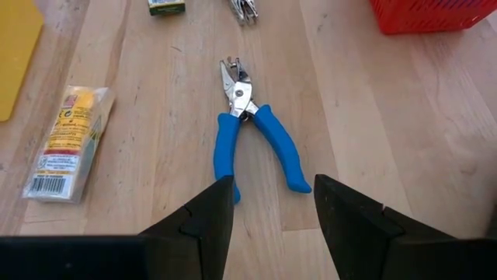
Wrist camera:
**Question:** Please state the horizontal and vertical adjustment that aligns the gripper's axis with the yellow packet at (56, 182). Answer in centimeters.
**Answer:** left 14.8, down 3.3

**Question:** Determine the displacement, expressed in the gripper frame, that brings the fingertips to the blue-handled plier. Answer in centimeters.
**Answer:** left 1.6, up 0.6, forward 10.5

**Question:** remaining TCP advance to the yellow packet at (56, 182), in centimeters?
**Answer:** 5.8

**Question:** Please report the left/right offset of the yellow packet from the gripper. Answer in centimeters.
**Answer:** left 14.8

